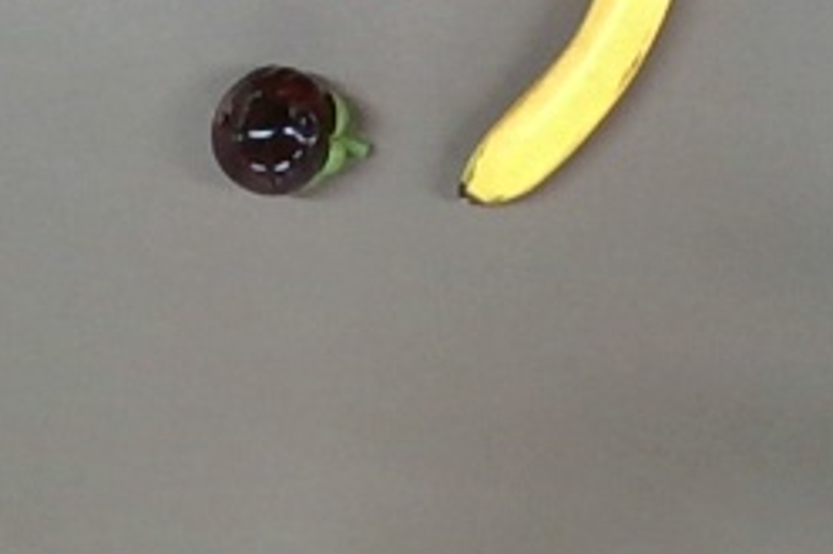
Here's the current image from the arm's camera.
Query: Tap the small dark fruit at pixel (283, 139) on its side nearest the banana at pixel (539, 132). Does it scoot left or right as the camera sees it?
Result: left
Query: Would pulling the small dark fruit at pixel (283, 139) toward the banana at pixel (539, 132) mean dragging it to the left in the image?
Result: no
